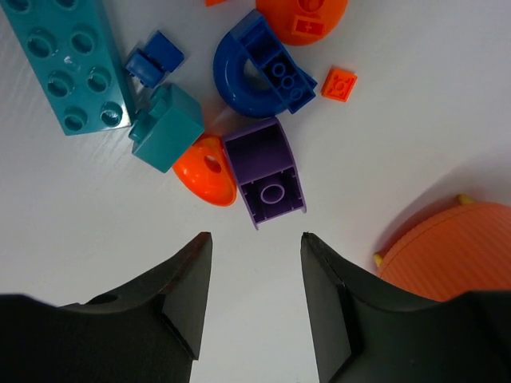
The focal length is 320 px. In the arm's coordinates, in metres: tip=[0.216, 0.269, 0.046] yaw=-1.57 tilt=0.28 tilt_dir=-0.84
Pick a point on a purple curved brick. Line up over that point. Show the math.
Purple curved brick: at (271, 175)
Where the gripper would land: (245, 206)
Error right in the image ≈ 0.016 m
Error up in the image ≈ 0.014 m
Image right, in the arm's axes = (cos(yaw), sin(yaw)) = (cos(-1.57), sin(-1.57)) = (0.001, -1.000)
Image up, in the arm's axes = (-sin(yaw), cos(yaw)) = (1.000, 0.001)
Move = error right · image right + error up · image up = 0.016 · (0.001, -1.000) + 0.014 · (1.000, 0.001) = (0.014, -0.016) m
Goal = tip + move = (0.216, 0.269) + (0.014, -0.016) = (0.230, 0.253) m
Distance to move = √(0.014² + (-0.016)²) = 0.021 m
Lined up before the move (within 0.02 m)? 0.021 ≥ 0.02, so no
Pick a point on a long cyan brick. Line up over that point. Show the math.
Long cyan brick: at (68, 68)
Where the gripper would land: (245, 206)
Error right in the image ≈ -0.069 m
Error up in the image ≈ 0.071 m
Image right, in the arm's axes = (cos(yaw), sin(yaw)) = (cos(-1.57), sin(-1.57)) = (0.001, -1.000)
Image up, in the arm's axes = (-sin(yaw), cos(yaw)) = (1.000, 0.001)
Move = error right · image right + error up · image up = -0.069 · (0.001, -1.000) + 0.071 · (1.000, 0.001) = (0.071, 0.069) m
Goal = tip + move = (0.216, 0.269) + (0.071, 0.069) = (0.287, 0.338) m
Distance to move = √(0.071² + 0.069²) = 0.099 m
Lined up before the move (within 0.02 m)? 0.099 ≥ 0.02, so no
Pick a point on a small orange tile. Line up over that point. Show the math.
Small orange tile: at (339, 84)
Where the gripper would land: (245, 206)
Error right in the image ≈ 0.064 m
Error up in the image ≈ 0.048 m
Image right, in the arm's axes = (cos(yaw), sin(yaw)) = (cos(-1.57), sin(-1.57)) = (0.001, -1.000)
Image up, in the arm's axes = (-sin(yaw), cos(yaw)) = (1.000, 0.001)
Move = error right · image right + error up · image up = 0.064 · (0.001, -1.000) + 0.048 · (1.000, 0.001) = (0.048, -0.064) m
Goal = tip + move = (0.216, 0.269) + (0.048, -0.064) = (0.264, 0.205) m
Distance to move = √(0.048² + (-0.064)²) = 0.080 m
Lined up before the move (within 0.02 m)? 0.080 ≥ 0.02, so no
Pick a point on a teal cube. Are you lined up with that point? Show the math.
Teal cube: at (168, 128)
Where the gripper would land: (245, 206)
Error right in the image ≈ -0.032 m
Error up in the image ≈ 0.044 m
Image right, in the arm's axes = (cos(yaw), sin(yaw)) = (cos(-1.57), sin(-1.57)) = (0.001, -1.000)
Image up, in the arm's axes = (-sin(yaw), cos(yaw)) = (1.000, 0.001)
Move = error right · image right + error up · image up = -0.032 · (0.001, -1.000) + 0.044 · (1.000, 0.001) = (0.044, 0.032) m
Goal = tip + move = (0.216, 0.269) + (0.044, 0.032) = (0.260, 0.301) m
Distance to move = √(0.044² + 0.032²) = 0.054 m
Lined up (within 0.02 m)? 0.054 ≥ 0.02, so no
